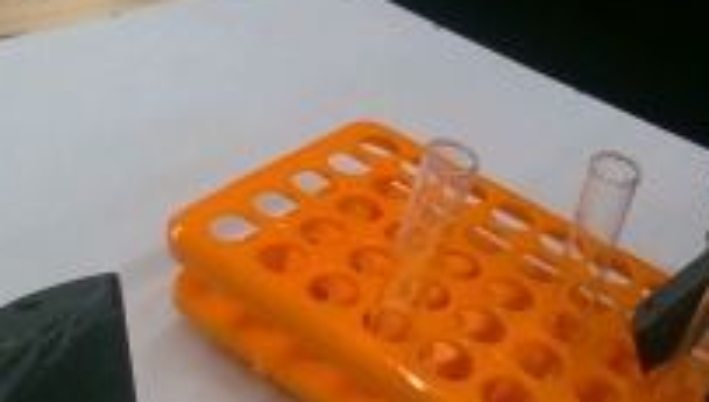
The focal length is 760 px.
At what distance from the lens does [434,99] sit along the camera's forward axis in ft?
1.606

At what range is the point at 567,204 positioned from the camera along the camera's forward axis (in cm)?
41.0

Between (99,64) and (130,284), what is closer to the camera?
(130,284)

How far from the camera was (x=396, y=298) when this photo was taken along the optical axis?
0.231m

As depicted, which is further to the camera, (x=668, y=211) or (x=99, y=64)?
(x=99, y=64)

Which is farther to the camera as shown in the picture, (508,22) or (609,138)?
(508,22)

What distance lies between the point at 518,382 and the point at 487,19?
1103 mm

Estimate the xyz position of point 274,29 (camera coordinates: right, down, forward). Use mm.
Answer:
(-52, -113, 534)

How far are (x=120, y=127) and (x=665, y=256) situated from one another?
288 mm

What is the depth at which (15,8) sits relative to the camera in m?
0.540

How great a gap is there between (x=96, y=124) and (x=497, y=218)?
0.213 m

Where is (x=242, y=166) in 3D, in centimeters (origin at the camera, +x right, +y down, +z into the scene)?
(-5.5, -1.7, 39.4)

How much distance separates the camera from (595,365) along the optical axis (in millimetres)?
241

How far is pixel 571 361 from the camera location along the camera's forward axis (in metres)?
0.240

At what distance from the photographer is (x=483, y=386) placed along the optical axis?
22.7 cm

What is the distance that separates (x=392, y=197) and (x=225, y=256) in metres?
0.087

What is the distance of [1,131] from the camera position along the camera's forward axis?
0.385m

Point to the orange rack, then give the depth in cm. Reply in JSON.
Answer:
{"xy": [455, 393], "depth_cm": 22.2}
